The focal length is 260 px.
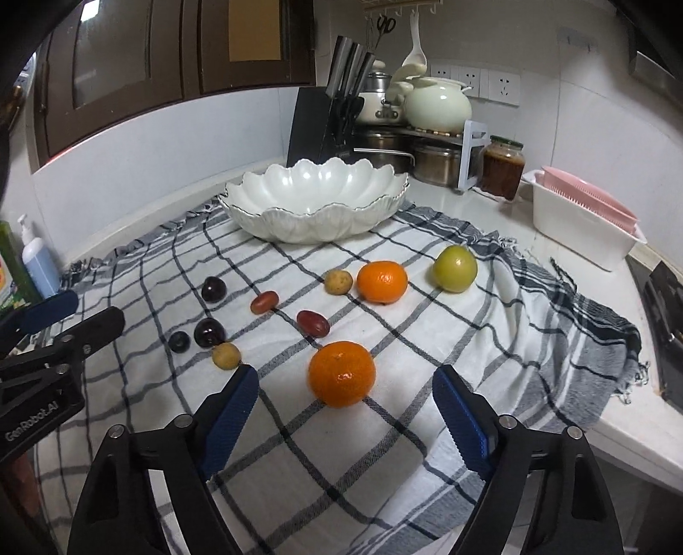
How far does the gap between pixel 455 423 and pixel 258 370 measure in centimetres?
15.6

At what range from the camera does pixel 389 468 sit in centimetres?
13.4

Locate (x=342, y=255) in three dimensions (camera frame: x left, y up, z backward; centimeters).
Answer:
(0.3, 4.7, -31.7)

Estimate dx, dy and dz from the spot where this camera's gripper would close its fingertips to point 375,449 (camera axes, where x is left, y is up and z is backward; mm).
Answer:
(-18, -62, -15)

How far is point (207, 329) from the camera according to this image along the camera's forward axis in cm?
20.2

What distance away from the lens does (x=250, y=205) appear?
15.75 inches

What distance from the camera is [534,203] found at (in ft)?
1.222

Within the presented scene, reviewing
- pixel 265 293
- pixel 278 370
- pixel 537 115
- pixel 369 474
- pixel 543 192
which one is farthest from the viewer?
pixel 537 115

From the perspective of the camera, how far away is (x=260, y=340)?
0.217 metres

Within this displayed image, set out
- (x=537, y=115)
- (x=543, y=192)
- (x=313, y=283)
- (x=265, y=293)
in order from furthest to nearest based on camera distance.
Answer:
(x=537, y=115)
(x=543, y=192)
(x=313, y=283)
(x=265, y=293)

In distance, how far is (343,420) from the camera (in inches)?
6.37

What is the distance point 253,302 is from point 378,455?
172 millimetres

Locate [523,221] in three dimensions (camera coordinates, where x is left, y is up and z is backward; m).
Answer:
(-0.349, 0.142, -0.419)

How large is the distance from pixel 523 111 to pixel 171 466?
790mm

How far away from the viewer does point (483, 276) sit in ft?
0.917

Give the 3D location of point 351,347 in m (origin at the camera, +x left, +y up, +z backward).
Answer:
(-0.004, -0.035, -0.170)

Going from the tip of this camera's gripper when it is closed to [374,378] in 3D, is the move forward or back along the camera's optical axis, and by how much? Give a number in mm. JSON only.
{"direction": "forward", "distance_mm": 36}

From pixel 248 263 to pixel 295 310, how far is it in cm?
11.2

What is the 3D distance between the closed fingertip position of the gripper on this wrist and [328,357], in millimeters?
38

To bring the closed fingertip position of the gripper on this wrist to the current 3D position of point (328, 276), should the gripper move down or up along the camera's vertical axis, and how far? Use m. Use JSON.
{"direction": "up", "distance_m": 0.053}

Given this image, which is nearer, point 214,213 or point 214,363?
point 214,363

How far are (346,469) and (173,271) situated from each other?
0.324m

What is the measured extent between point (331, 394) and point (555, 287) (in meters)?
0.297

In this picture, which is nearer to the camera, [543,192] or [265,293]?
[265,293]

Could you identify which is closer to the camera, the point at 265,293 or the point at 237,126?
the point at 265,293

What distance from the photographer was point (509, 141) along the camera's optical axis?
0.416 metres

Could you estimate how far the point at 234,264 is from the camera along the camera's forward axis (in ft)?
1.021
